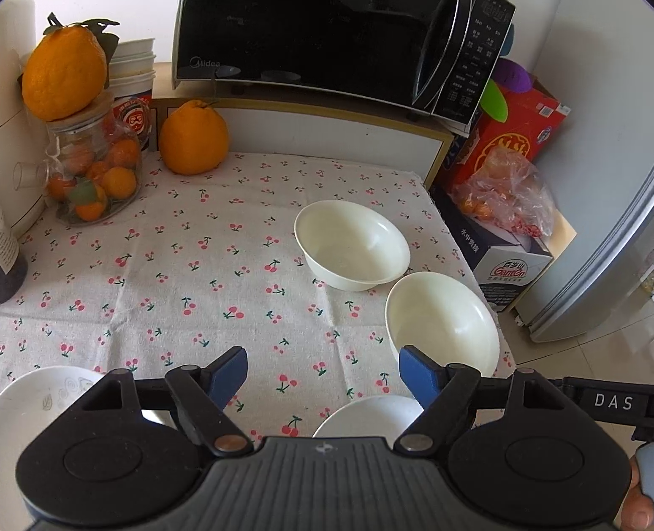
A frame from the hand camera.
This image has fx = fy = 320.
- pixel x=458, y=209 observed depth: 67 cm
- distance from camera to the big orange @ x=193, y=137: 33 cm
- distance between the black microwave @ x=326, y=46 and the big orange @ x=193, y=137: 21 cm
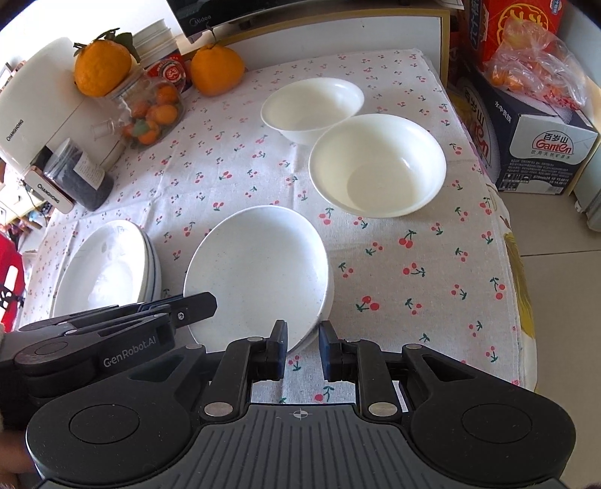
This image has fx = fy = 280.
- the dark canister @ x=80, y=176 observed depth: 32 cm
- distance from camera to the speckled white plate @ x=259, y=269: 19 cm
- distance between the speckled white plate @ x=259, y=269 and the dark canister @ x=80, y=176: 37 cm
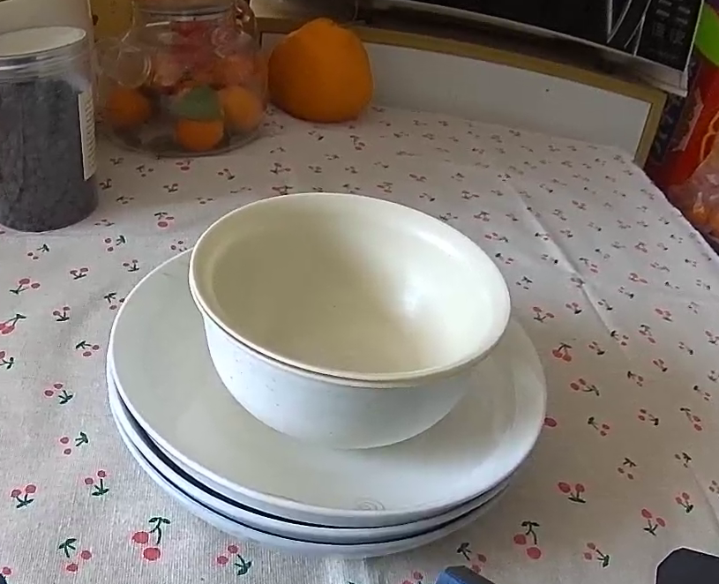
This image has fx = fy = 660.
- pixel x=502, y=162 observed depth: 61 cm
- distance from camera to pixel x=429, y=384: 20 cm
- distance between pixel x=540, y=577 and pixel x=423, y=382: 11 cm
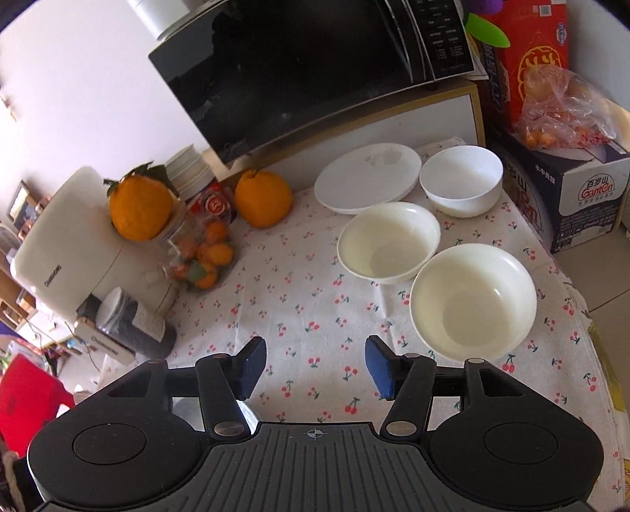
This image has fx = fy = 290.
- pixel x=243, y=239 observed depth: 50 cm
- distance from camera to pixel x=527, y=357: 21 cm
- distance between pixel x=171, y=351 and pixel x=77, y=281: 19 cm
